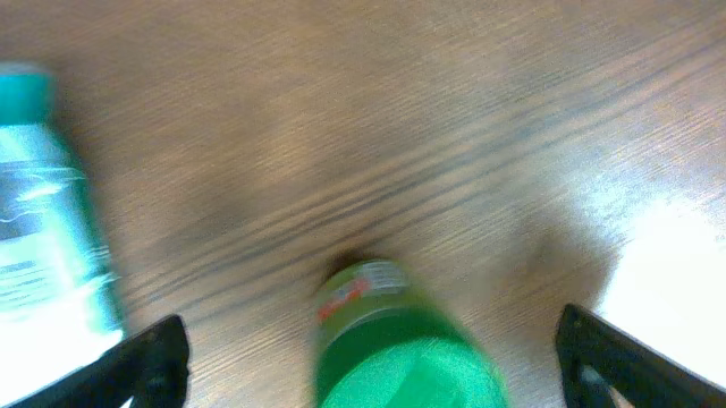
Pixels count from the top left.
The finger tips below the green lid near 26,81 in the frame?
Yes.
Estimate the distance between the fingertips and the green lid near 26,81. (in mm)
173 millimetres.
